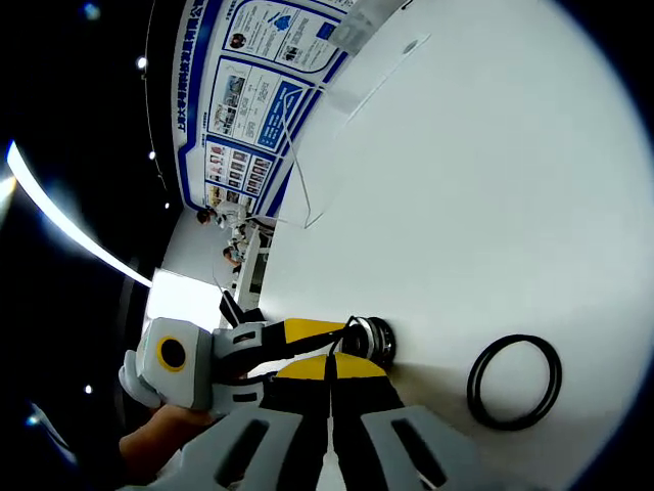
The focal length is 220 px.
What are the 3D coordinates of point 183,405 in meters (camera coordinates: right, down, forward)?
(-0.108, 0.112, 0.100)

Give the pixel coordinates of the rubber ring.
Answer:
(474, 387)

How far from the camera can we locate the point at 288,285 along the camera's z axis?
1.315ft

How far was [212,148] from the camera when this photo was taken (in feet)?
8.048

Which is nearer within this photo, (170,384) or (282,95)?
(170,384)

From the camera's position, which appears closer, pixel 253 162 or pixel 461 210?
pixel 461 210

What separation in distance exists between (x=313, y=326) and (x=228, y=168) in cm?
337.6

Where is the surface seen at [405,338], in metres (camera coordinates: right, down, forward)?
(0.047, 0.054, 0.124)

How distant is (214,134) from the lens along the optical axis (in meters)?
2.222

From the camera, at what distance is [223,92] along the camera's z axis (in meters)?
1.666

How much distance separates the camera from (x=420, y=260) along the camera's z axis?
5.25 inches

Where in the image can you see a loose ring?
[513, 382]

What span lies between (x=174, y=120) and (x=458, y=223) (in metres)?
3.286

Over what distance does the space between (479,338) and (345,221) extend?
19.9 cm

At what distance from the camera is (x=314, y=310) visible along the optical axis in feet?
0.857

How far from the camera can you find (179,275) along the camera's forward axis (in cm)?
342.5

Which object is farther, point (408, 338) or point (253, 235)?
point (253, 235)

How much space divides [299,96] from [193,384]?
2.432 m

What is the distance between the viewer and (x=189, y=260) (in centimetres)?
359.9
